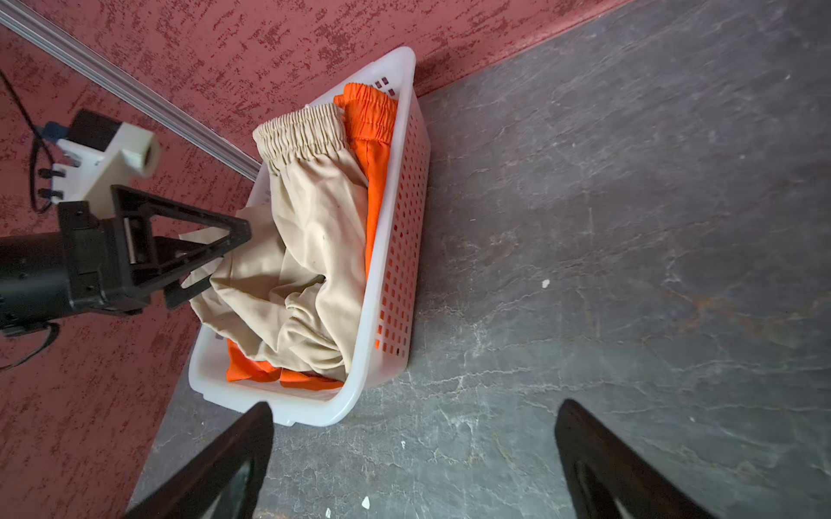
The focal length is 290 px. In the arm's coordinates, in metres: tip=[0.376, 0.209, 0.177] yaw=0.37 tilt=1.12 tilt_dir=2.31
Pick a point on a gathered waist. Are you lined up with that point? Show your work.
Gathered waist: at (372, 111)
Spot straight below the gripper: (542, 425)
Error right in the picture ≈ -0.060 m
Error up in the picture ≈ 0.228 m
Picture right, in the arm's axes = (cos(yaw), sin(yaw)) = (cos(0.37), sin(0.37)) = (0.932, 0.362)
Picture up, in the arm's axes = (-sin(yaw), cos(yaw)) = (-0.362, 0.932)
Move = error right · picture right + error up · picture up = -0.060 · (0.932, 0.362) + 0.228 · (-0.362, 0.932) = (-0.138, 0.191) m
Target = tip + move = (0.376, 0.209) + (-0.138, 0.191) = (0.238, 0.400) m
Length of the move = √((-0.138)² + 0.191²) = 0.236 m
Lined up (within 0.02 m)? 0.236 ≥ 0.02, so no
